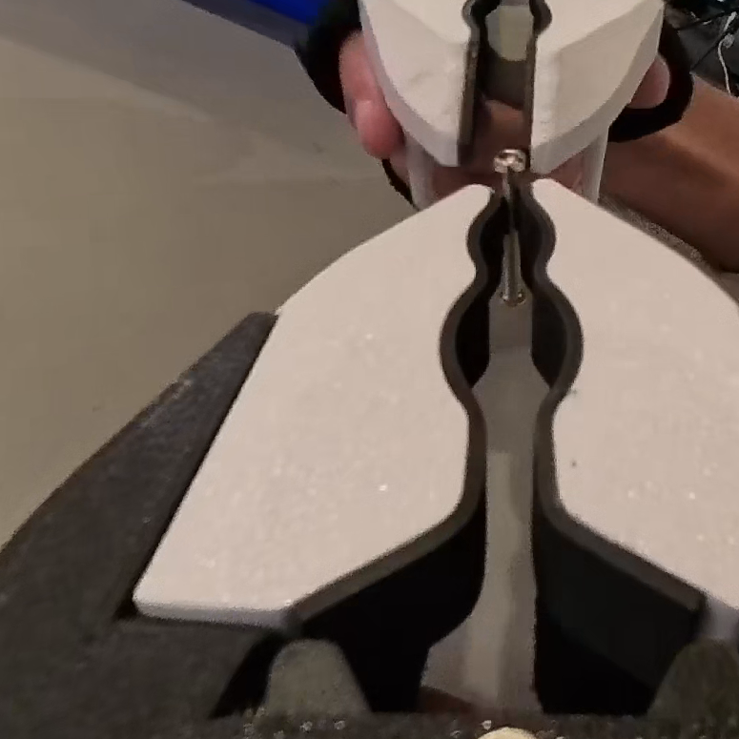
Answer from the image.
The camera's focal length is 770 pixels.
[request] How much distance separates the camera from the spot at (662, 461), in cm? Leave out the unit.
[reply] 7.4
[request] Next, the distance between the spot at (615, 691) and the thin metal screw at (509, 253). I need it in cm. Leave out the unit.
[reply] 15.0
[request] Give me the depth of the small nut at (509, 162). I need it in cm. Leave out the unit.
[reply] 12.6
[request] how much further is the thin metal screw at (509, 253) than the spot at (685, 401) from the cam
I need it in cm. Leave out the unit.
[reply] 4.3
